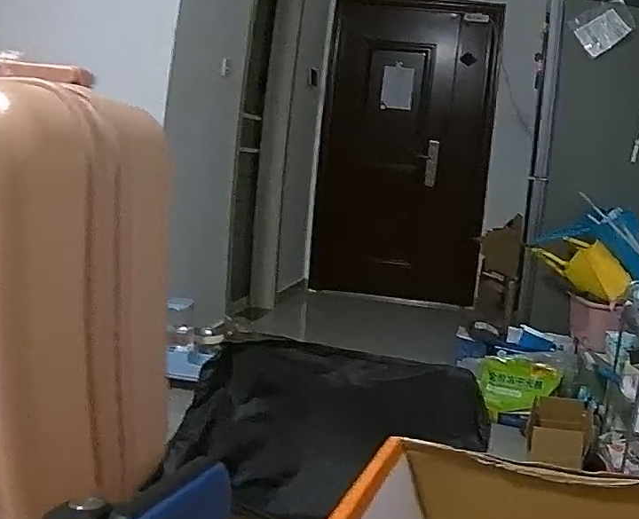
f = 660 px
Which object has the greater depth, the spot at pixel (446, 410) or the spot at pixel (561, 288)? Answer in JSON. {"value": "spot at pixel (561, 288)"}
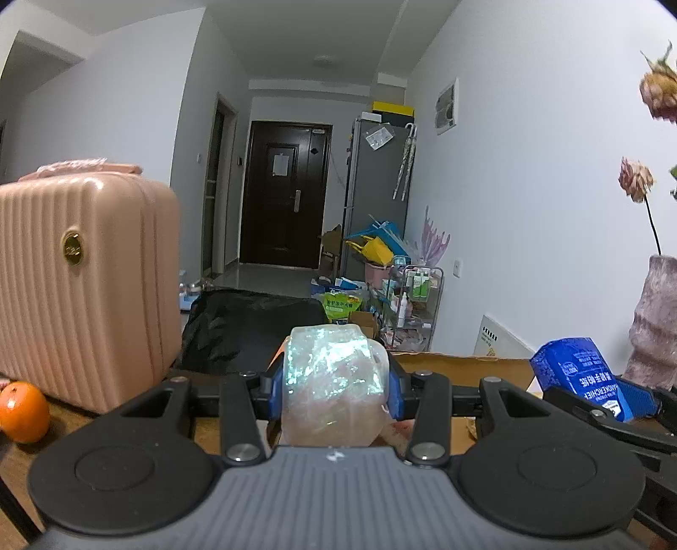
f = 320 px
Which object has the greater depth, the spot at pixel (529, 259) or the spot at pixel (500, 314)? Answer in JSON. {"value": "spot at pixel (500, 314)"}
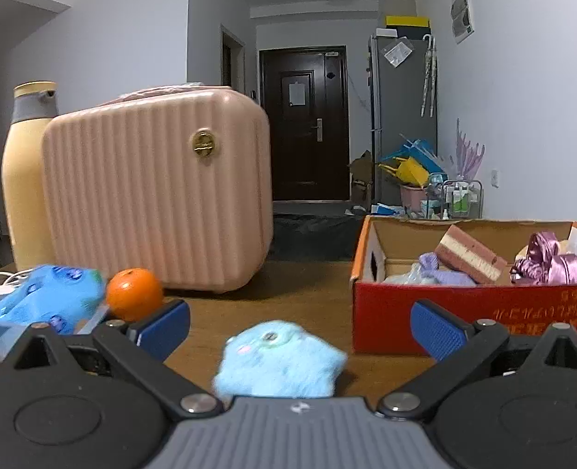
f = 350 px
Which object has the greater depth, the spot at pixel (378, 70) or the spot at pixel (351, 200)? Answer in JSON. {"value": "spot at pixel (351, 200)"}
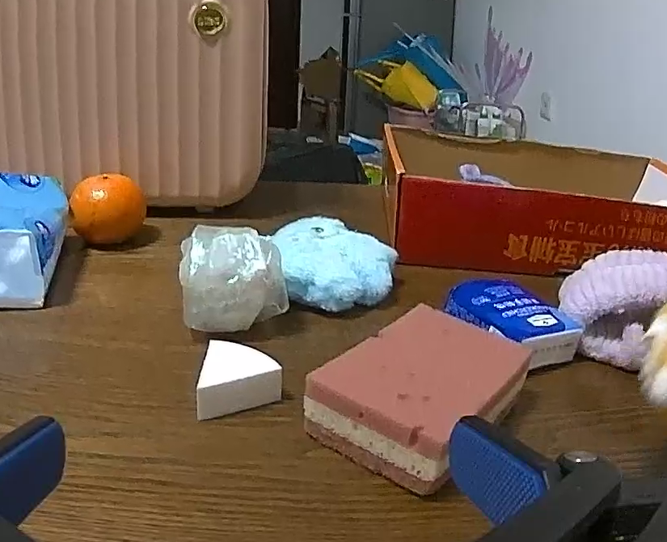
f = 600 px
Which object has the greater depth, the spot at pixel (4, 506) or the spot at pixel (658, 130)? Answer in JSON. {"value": "spot at pixel (658, 130)"}
